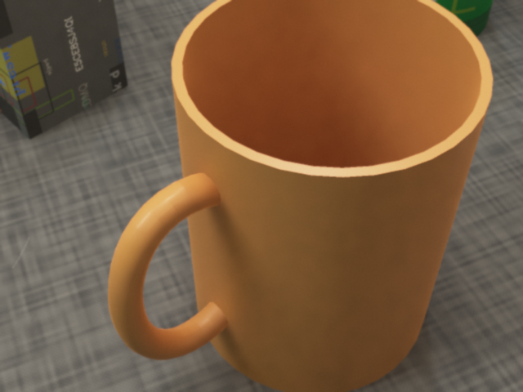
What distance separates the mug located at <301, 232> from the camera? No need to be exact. 20 cm
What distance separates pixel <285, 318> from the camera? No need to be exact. 23 cm
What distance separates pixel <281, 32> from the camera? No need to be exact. 25 cm
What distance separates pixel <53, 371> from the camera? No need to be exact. 27 cm
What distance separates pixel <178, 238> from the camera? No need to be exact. 31 cm
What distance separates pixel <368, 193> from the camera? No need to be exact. 19 cm
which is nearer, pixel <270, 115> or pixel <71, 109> pixel <270, 115>
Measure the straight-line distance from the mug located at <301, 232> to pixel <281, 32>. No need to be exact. 8 cm
